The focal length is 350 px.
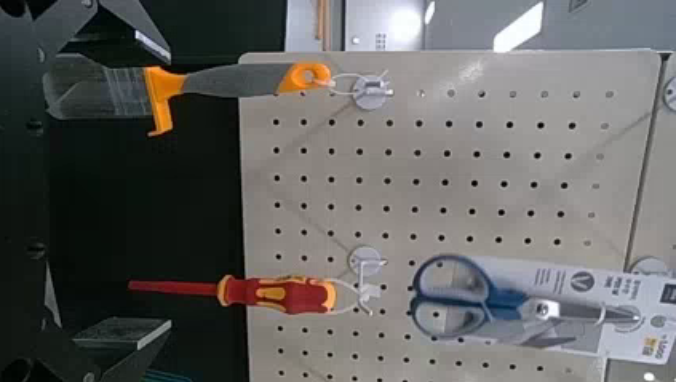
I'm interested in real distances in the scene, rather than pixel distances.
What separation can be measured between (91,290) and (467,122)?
1.536 feet

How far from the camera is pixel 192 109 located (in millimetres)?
367

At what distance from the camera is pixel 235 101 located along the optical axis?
36.2 cm

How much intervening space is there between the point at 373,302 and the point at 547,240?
0.616 ft

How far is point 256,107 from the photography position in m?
0.35

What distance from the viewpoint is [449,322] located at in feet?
1.20

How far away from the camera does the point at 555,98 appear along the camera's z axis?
1.059ft

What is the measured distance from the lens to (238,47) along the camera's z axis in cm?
36.1

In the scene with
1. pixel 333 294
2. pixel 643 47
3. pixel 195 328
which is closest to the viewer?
pixel 333 294

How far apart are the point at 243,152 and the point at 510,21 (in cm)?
29.5

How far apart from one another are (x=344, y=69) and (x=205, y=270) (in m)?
0.27

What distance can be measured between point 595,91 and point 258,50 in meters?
0.33

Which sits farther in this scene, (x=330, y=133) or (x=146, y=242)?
(x=146, y=242)

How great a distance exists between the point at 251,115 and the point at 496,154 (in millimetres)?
246

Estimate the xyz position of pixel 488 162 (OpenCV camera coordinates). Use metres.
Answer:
(0.147, -0.028, 0.338)

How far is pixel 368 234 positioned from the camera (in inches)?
14.22

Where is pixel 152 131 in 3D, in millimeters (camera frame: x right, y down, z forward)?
(-195, -62, 365)

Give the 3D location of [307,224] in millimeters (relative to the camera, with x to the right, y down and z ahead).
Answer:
(-32, 36, 366)

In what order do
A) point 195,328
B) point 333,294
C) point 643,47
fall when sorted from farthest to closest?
1. point 195,328
2. point 643,47
3. point 333,294

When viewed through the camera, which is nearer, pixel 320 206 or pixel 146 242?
pixel 320 206

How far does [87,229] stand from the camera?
15.72 inches

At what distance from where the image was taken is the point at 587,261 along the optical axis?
34.3 cm
